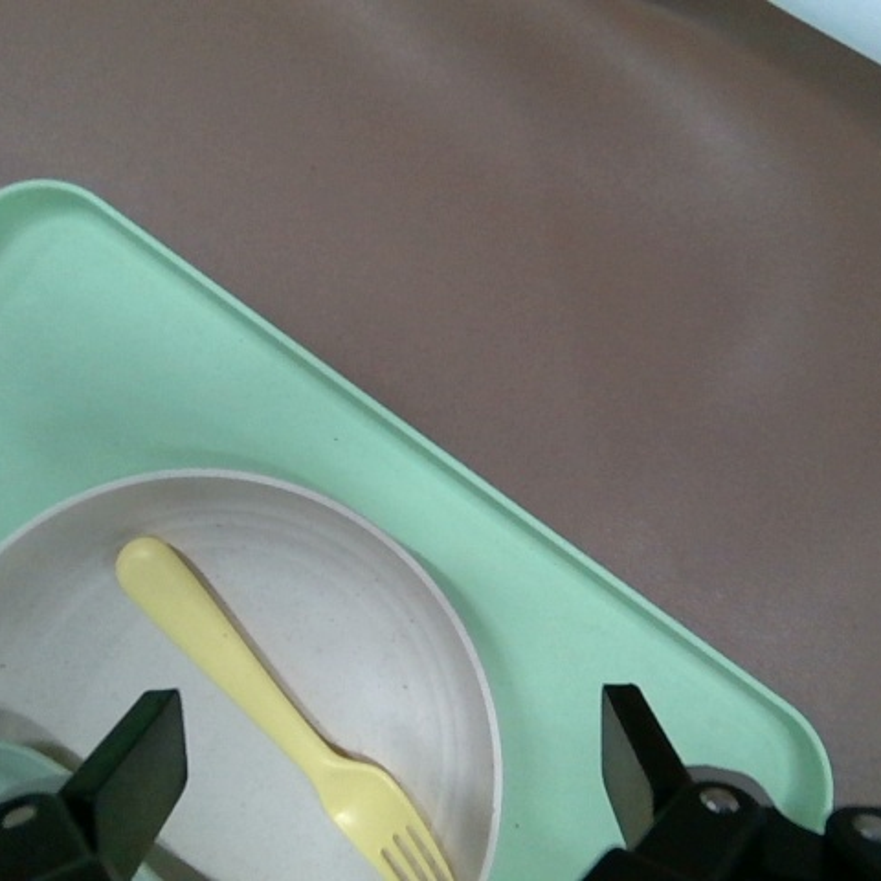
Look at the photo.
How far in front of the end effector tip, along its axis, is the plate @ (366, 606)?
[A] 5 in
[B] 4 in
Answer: B
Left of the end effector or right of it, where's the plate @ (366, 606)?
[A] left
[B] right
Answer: A
